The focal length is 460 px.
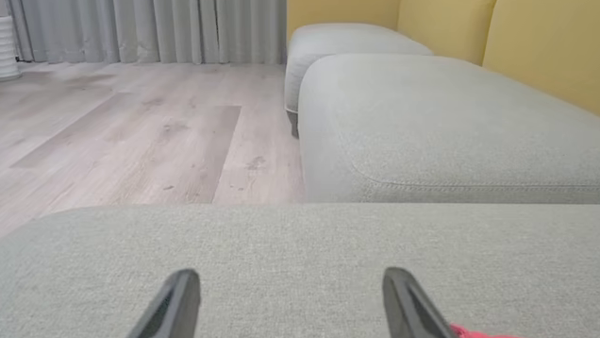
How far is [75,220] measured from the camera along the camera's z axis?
1.424ft

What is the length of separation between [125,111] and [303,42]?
895 mm

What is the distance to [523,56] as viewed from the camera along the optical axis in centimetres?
137.5

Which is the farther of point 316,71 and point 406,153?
point 316,71

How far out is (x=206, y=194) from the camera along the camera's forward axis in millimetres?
1380

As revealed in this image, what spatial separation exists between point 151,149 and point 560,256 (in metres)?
1.60

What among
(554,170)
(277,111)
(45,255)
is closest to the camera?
(45,255)

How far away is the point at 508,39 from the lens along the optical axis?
1471 mm

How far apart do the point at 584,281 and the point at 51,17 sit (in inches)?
155.33

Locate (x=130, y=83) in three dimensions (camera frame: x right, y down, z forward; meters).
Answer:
(-1.027, -0.511, 2.895)

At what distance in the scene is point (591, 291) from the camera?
0.983 feet

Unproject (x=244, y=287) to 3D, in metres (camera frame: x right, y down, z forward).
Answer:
(-0.038, 0.080, 0.305)

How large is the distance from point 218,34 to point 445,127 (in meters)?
3.14

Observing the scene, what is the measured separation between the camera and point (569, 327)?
26.6 cm

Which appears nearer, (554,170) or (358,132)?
(554,170)

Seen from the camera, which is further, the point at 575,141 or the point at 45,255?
the point at 575,141

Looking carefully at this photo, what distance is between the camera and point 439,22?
6.738 feet

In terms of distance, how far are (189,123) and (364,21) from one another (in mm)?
1318

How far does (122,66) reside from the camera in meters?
3.47

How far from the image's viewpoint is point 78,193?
53.89 inches

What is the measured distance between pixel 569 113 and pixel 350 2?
2149mm

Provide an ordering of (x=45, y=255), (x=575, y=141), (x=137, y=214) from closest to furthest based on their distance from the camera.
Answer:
(x=45, y=255)
(x=137, y=214)
(x=575, y=141)

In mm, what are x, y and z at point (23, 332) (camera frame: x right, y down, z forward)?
(-173, 101, 269)
